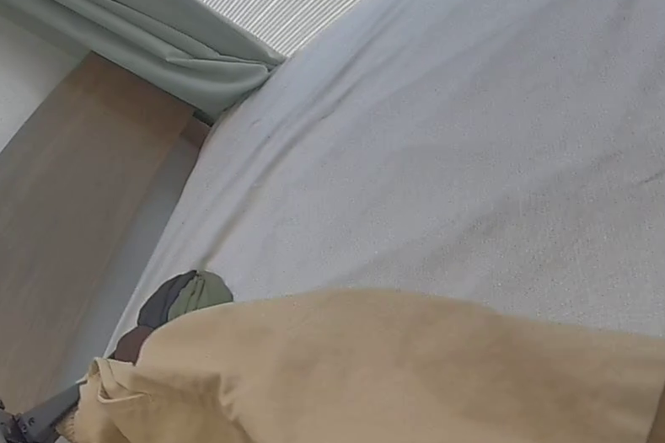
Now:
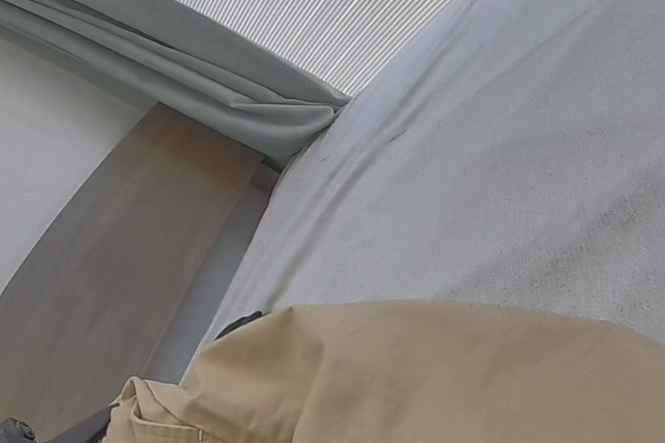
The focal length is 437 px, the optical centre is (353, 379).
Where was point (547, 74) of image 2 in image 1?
[456, 88]
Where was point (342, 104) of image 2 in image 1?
[276, 64]
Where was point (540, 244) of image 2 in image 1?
[426, 241]
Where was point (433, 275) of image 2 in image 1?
[347, 255]
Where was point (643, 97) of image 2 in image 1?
[520, 129]
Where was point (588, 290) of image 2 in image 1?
[453, 280]
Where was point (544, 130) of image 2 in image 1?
[444, 142]
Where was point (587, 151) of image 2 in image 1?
[471, 169]
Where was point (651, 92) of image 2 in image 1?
[526, 126]
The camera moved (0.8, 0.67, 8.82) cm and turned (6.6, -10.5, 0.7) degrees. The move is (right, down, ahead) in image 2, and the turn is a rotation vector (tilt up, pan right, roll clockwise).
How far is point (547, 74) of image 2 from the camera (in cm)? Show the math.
Match in image 1: (456, 88)
Lens distortion: too large to triangulate
Depth by eye ≈ 30.5 cm
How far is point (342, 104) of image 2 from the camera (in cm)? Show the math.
Match in image 1: (276, 64)
Lens distortion: too large to triangulate
Depth by eye ≈ 113.5 cm
